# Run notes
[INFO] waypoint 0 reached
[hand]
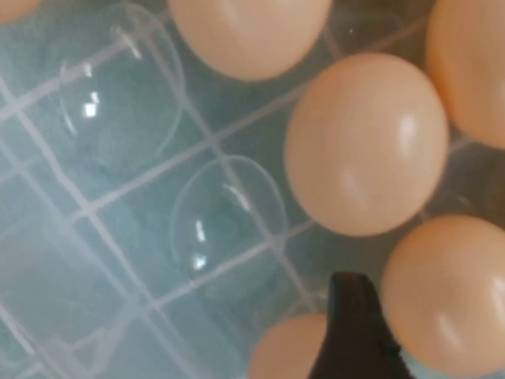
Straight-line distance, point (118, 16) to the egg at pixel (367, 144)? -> 8.9 centimetres or so.
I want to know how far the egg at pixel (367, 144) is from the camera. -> Looks like 14.5 centimetres.
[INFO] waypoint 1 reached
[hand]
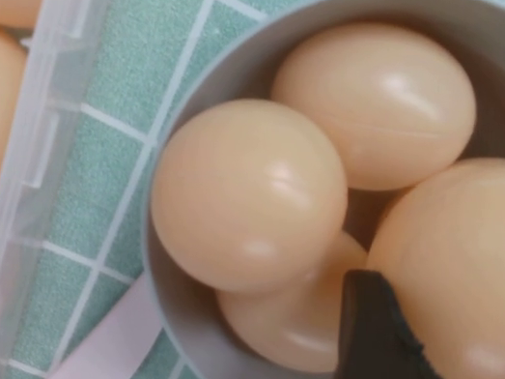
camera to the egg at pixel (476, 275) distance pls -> Roughly 10.2 centimetres.
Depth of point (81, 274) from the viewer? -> Roughly 20.2 centimetres.
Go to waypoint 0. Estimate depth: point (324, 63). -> 18.1 centimetres or so.
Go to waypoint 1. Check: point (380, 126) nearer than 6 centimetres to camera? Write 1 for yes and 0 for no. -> 0
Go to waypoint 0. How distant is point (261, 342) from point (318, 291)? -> I get 3.3 centimetres.
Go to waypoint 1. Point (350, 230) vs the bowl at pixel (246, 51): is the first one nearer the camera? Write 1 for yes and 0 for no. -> 0
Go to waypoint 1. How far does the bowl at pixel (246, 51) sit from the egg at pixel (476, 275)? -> They're about 7.3 centimetres apart.
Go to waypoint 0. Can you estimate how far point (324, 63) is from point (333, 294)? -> They're about 9.8 centimetres apart.
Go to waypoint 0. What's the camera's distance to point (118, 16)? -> I'd estimate 18.3 centimetres.
